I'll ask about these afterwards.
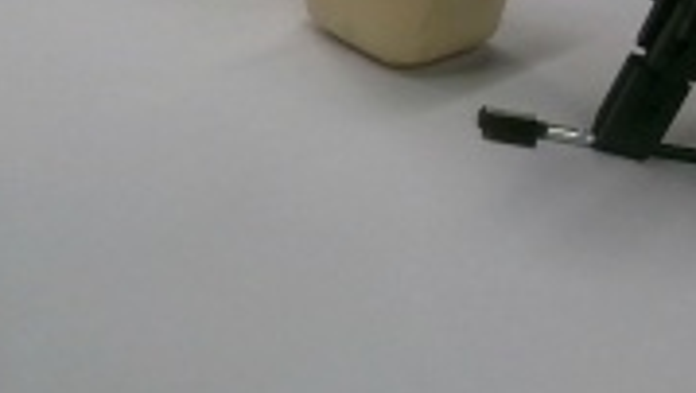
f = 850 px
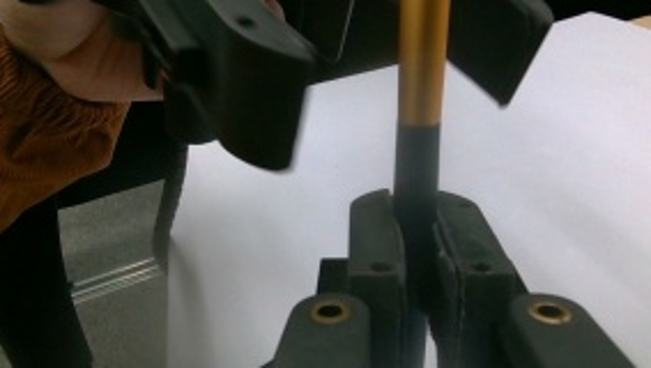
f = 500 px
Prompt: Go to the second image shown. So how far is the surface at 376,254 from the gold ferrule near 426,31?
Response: approximately 3.7 centimeters

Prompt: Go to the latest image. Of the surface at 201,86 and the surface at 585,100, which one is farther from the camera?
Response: the surface at 585,100

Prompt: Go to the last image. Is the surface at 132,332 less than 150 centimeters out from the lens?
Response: yes

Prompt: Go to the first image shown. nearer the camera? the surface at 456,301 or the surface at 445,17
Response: the surface at 456,301

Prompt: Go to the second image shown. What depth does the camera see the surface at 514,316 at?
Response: approximately 6.6 centimeters

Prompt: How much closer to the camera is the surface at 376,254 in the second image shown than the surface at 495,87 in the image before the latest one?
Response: 32.5 centimeters

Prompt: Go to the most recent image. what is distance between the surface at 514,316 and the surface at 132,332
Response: approximately 125.9 centimeters

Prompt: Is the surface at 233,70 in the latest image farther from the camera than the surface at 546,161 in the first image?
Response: no

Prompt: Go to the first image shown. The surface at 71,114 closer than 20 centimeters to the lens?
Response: no

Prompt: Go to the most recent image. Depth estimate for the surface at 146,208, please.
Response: approximately 161.6 centimeters

